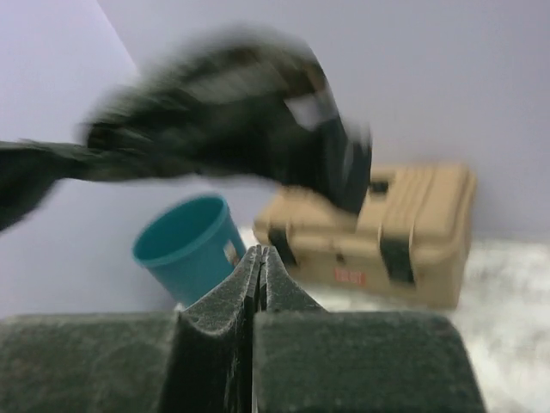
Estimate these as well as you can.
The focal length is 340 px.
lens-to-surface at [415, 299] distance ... 647 mm
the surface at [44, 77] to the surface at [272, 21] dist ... 537 mm
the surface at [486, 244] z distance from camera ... 673 mm
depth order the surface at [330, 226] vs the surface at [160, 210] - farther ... The surface at [160, 210]
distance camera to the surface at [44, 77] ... 760 mm
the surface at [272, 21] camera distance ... 667 mm
